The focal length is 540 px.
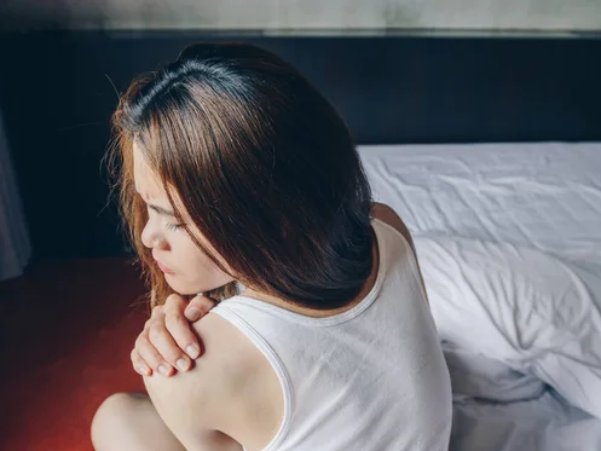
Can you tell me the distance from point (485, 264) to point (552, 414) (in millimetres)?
306

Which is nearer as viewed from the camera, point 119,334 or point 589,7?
point 119,334

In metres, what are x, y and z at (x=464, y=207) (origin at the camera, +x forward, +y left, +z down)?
(1.70, -0.53, -0.06)

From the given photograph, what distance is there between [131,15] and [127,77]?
0.22 m

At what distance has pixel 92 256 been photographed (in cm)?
210

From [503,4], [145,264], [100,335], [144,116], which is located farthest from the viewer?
[503,4]

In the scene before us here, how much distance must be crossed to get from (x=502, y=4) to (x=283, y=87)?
1853 mm

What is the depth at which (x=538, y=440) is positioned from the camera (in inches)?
36.3

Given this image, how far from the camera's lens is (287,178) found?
57 cm

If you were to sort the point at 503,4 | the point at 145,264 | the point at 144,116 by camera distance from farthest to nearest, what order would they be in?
the point at 503,4 > the point at 145,264 > the point at 144,116

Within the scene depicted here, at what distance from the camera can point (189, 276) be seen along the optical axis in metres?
0.69

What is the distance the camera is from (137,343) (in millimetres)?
677

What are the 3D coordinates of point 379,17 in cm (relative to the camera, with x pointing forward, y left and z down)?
(204, -30, -79)

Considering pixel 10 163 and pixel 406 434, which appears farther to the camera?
pixel 10 163

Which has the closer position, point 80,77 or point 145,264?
point 145,264

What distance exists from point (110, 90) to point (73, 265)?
26.1 inches

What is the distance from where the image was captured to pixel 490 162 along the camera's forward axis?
199cm

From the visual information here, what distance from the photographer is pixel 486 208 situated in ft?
5.57

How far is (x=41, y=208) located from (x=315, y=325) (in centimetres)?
170

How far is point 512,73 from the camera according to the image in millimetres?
2104

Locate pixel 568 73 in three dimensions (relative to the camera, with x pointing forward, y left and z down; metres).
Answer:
(2.13, -1.08, -0.61)

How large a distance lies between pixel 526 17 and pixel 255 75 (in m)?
1.93

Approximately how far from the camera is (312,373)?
23.0 inches
